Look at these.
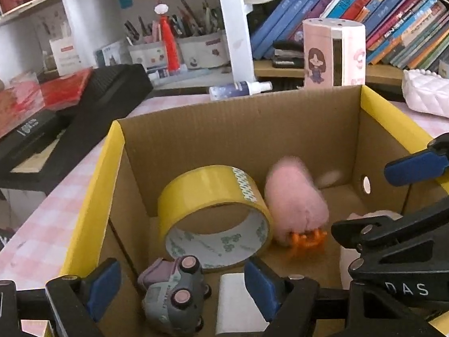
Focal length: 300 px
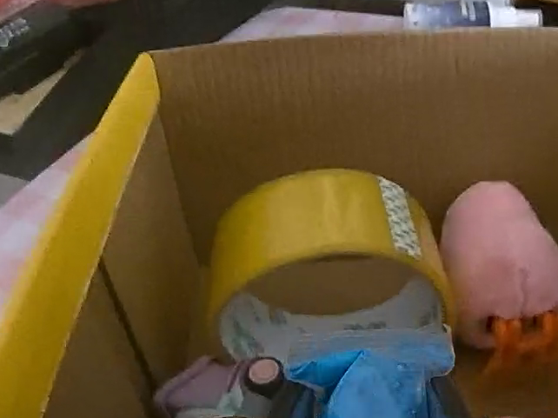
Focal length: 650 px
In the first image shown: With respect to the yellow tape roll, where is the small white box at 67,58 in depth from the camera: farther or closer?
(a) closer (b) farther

b

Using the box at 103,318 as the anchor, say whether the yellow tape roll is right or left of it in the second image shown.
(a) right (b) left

a

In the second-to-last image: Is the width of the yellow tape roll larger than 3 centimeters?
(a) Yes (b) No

a

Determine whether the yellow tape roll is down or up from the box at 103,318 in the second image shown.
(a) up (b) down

a

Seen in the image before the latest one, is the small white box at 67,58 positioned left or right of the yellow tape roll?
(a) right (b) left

b

